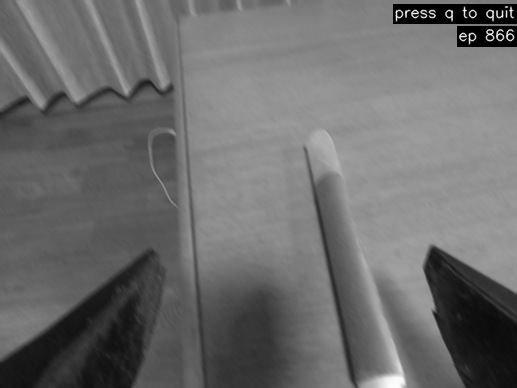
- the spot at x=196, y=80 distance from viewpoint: 27.7 cm
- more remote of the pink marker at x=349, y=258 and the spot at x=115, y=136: the spot at x=115, y=136
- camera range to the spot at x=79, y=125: 113.9 cm
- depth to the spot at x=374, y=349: 11.0 cm
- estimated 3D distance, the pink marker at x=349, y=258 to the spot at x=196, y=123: 15.0 cm
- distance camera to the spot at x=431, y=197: 16.9 cm
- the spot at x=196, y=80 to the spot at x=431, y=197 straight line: 20.7 cm
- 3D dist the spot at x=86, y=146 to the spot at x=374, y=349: 115.0 cm
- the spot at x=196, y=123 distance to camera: 23.2 cm
